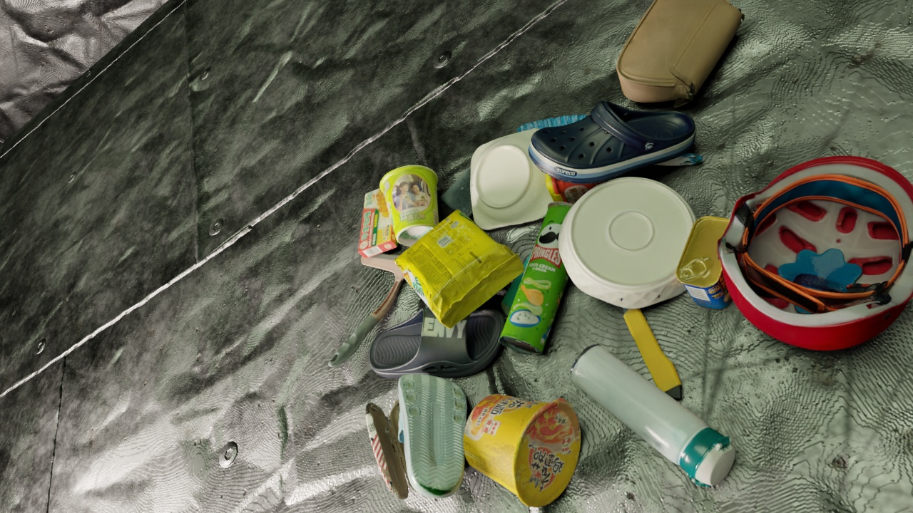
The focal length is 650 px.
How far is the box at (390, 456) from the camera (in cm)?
101.1
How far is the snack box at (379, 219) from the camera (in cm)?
129.3
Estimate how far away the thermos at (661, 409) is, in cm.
84.0
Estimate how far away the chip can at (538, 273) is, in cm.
101.1
